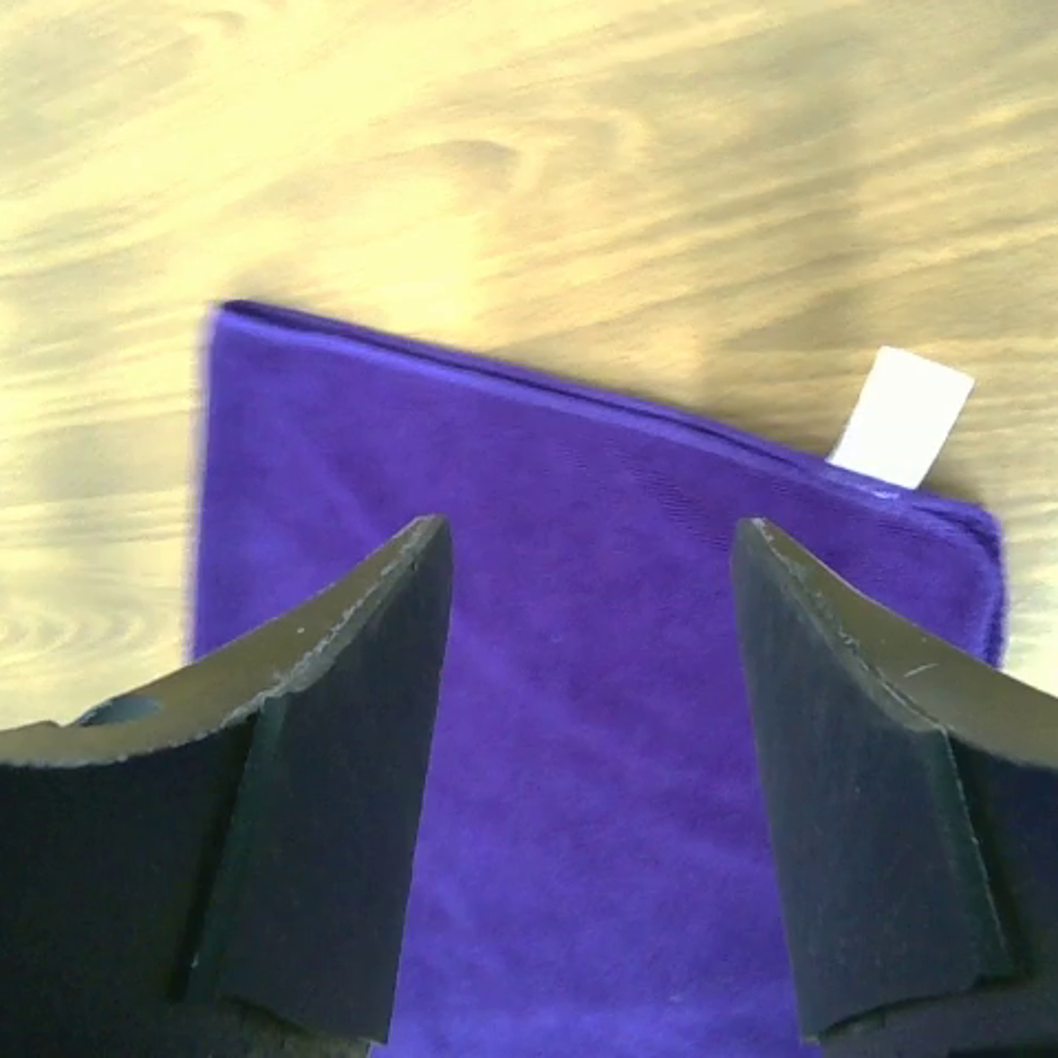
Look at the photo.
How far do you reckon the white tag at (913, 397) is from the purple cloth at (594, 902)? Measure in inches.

7.6 in

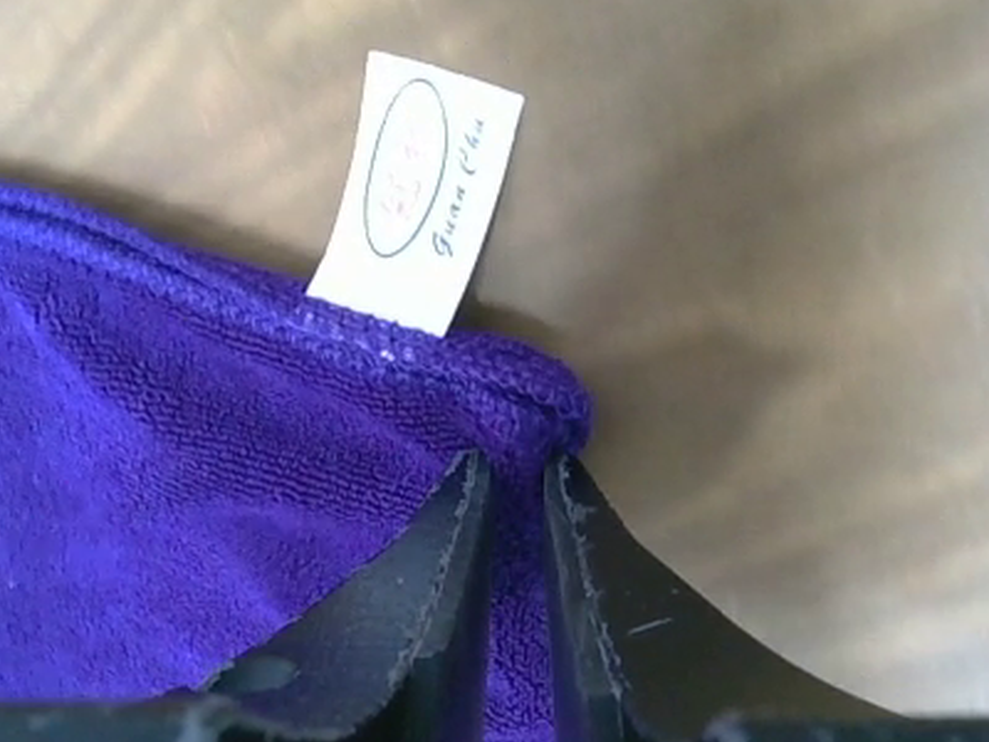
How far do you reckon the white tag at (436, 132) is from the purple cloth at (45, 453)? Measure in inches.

5.1 in

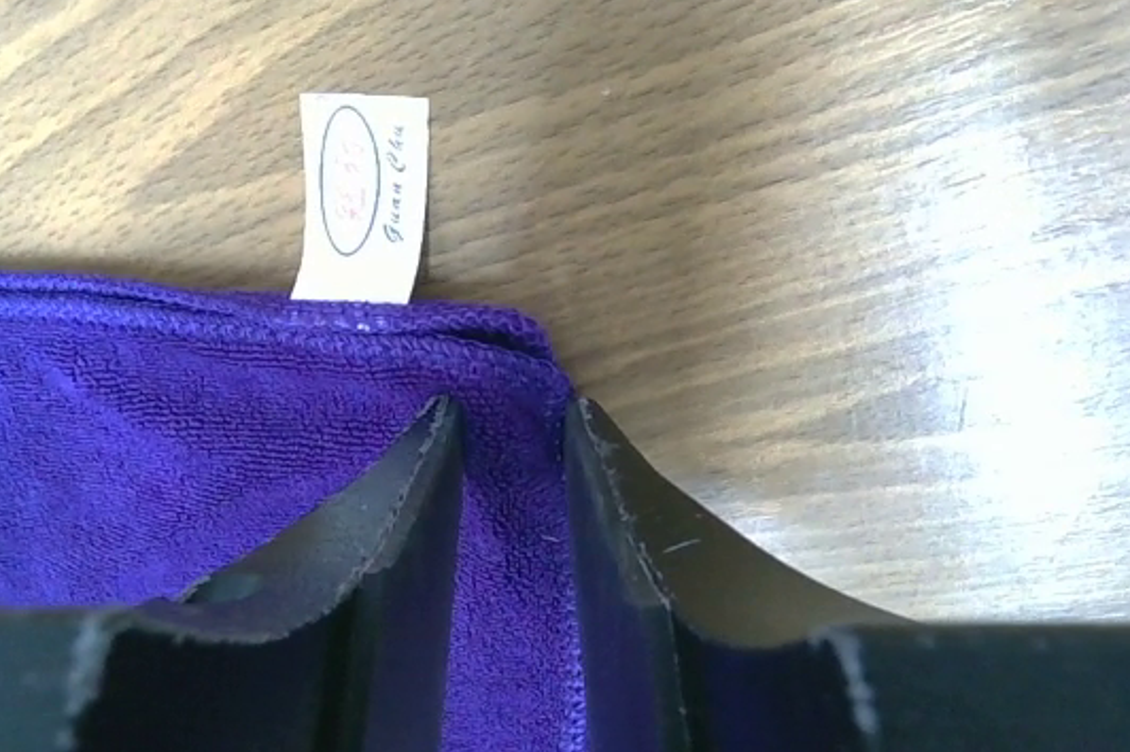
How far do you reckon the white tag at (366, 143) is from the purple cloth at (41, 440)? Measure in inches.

4.6 in

